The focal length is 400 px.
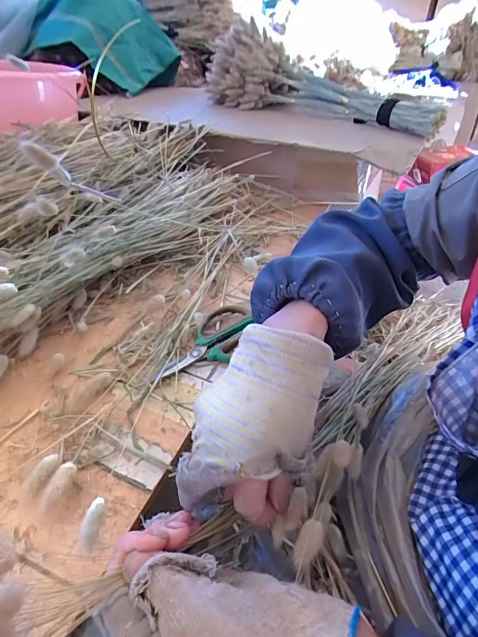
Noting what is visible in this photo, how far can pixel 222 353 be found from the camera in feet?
1.387

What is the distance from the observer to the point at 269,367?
0.876 ft

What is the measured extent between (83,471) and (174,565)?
14.2cm

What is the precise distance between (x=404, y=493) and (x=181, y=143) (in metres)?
0.715

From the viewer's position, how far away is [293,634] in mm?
188

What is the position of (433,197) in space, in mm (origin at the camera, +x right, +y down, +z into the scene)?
(162, -101, 330)

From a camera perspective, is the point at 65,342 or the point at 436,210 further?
the point at 65,342

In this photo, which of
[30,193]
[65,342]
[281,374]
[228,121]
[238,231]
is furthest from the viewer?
[228,121]

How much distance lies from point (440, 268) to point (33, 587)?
0.403 meters

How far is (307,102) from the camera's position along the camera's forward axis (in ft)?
3.303

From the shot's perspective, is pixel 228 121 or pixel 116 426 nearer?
pixel 116 426

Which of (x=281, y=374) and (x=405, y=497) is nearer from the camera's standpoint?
(x=281, y=374)

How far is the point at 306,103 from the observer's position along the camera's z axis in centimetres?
100.6

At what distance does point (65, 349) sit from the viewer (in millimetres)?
422

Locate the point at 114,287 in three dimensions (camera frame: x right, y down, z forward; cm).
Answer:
(-16.1, -4.0, 51.4)

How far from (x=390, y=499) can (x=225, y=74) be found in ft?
3.623

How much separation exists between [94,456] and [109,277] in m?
0.243

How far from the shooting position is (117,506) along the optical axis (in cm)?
30.0

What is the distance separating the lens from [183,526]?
0.237 m

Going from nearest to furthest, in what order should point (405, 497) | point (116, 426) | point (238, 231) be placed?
1. point (405, 497)
2. point (116, 426)
3. point (238, 231)

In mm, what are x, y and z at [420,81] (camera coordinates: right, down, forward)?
(1085, -1415, 2368)

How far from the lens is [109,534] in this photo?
284 millimetres

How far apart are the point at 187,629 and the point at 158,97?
133.0cm
